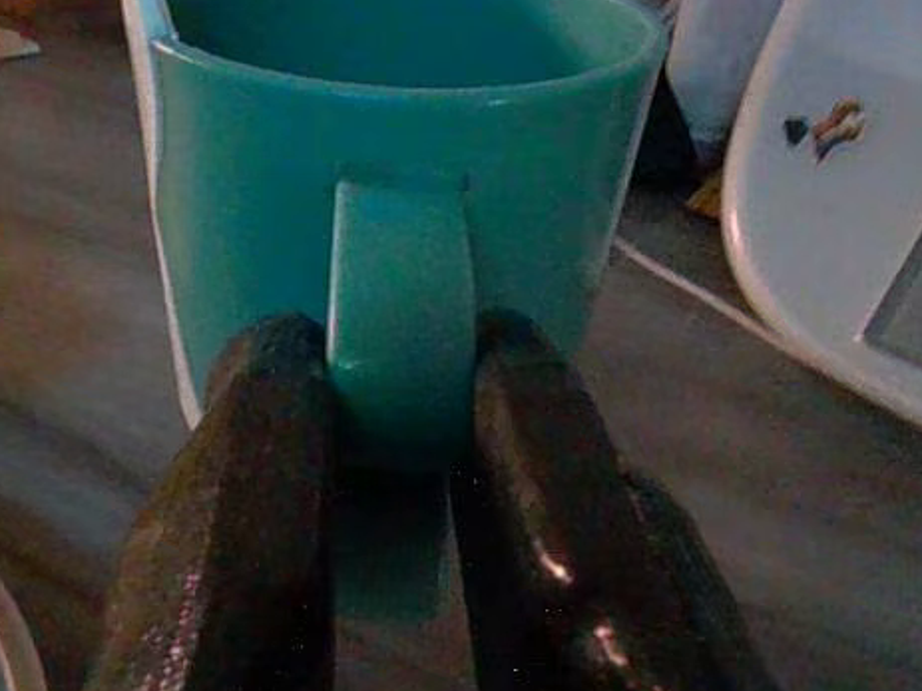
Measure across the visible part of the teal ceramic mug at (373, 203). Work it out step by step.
True size ≈ 7.1 cm
Opposite edges: (148, 171), (608, 237)
Size in the image = sqrt((608 - 148)^2 + (237 - 171)^2) = 465 px
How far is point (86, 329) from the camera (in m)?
0.259
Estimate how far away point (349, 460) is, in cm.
8.4
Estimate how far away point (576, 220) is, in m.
0.114
